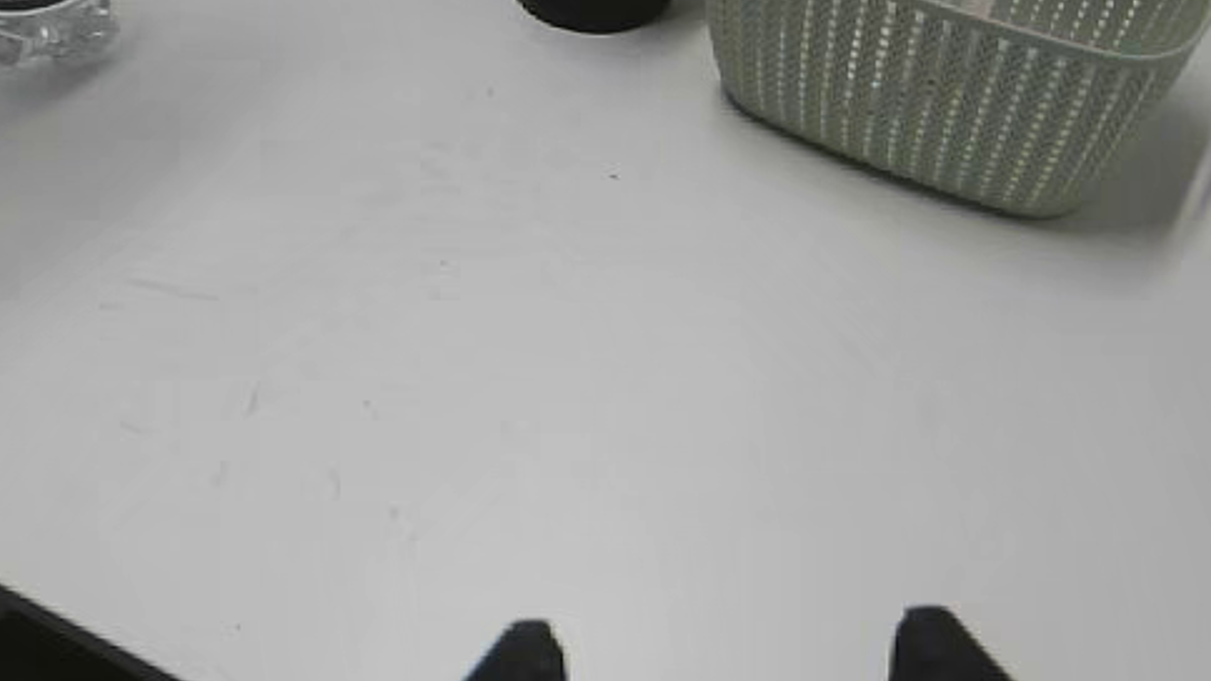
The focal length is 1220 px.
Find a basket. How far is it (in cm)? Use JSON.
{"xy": [967, 26], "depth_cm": 44.8}
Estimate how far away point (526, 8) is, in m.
0.575
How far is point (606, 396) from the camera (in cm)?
43.5
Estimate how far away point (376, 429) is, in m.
0.417
